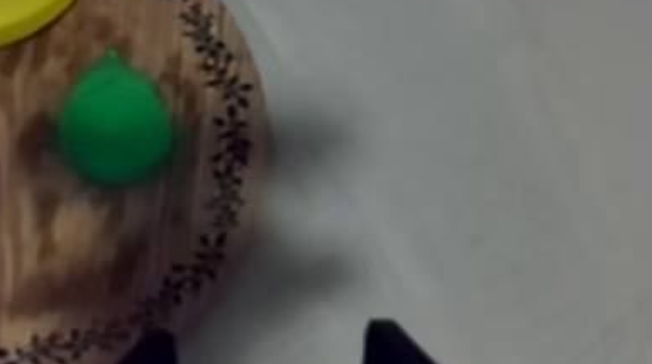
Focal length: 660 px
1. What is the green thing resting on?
A round wooden board
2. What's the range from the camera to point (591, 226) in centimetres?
47.0 cm
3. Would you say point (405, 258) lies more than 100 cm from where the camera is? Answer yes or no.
No
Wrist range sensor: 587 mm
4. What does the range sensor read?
587 mm
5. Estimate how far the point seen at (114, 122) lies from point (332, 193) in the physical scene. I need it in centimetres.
14.7 cm
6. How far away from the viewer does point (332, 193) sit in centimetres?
41.8 cm
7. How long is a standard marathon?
About 42.2 km
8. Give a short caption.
Green teardrop-shaped object on patterned wooden board
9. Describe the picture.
A green teardrop-shaped object and part of a yellow one are on a round wooden board with a dark leafy border, on a pale surface, with dark gripper tips at the bottom edge.
